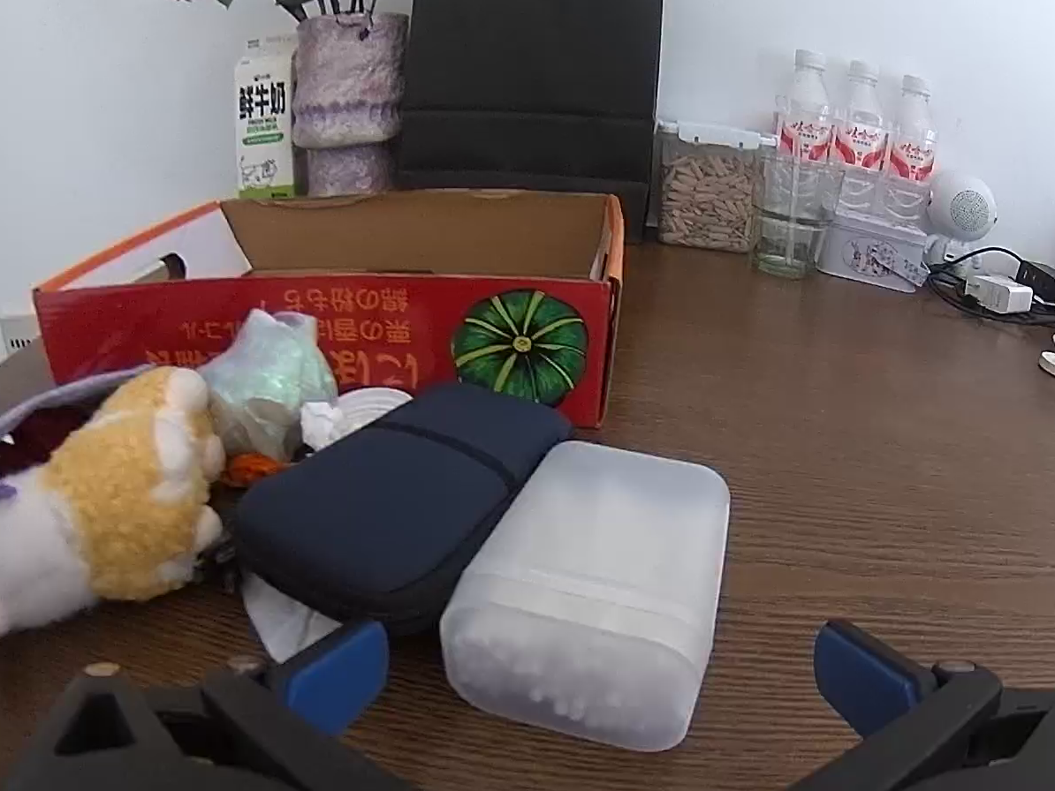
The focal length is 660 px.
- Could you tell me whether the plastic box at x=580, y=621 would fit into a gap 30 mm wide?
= No
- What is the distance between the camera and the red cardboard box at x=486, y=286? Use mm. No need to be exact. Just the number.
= 264
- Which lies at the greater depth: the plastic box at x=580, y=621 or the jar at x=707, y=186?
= jar
